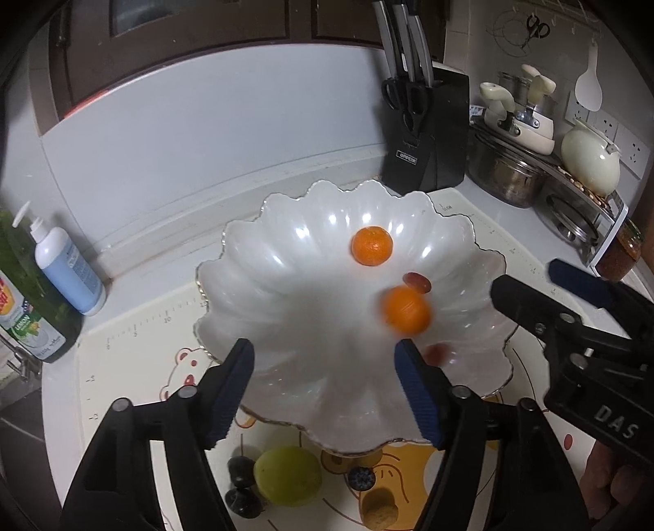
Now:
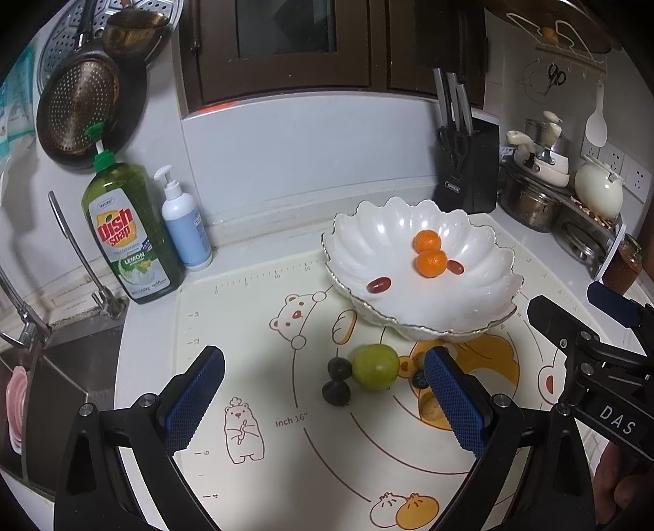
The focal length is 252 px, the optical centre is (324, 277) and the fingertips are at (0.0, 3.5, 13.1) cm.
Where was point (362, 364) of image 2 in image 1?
[266, 480]
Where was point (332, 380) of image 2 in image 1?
[234, 487]
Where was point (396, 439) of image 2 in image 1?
out of view
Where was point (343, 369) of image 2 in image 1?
[243, 478]
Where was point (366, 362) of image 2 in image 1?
[270, 477]
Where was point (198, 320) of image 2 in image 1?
[93, 387]
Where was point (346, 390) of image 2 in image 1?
[255, 502]
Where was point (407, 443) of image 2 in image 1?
out of view
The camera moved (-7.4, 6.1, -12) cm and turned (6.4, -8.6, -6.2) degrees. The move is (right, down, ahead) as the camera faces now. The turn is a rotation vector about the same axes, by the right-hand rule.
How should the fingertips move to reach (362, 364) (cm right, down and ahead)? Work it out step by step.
Same point in image 1: (266, 480)
Lens distortion: too large to triangulate
Depth ≈ 22.9 cm
Right of the camera ≈ 3.7 cm
Down from the camera ≈ 8.3 cm
Offset = (right, down, depth) - fingertips = (3.7, 8.3, 22.9) - (0.0, 3.5, 13.1) = (3.7, 4.8, 9.8) cm
Would closing now pinch that exact spot? no
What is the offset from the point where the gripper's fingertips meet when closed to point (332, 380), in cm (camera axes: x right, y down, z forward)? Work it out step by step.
Same point in image 1: (234, 487)
Lens distortion: too large to triangulate
Depth ≈ 25.0 cm
Right of the camera ≈ 0.9 cm
Down from the camera ≈ 10.8 cm
Offset = (right, down, depth) - fingertips = (0.9, 10.8, 25.0) - (0.0, 3.5, 13.1) = (0.9, 7.3, 11.9) cm
Would closing now pinch that exact spot? no
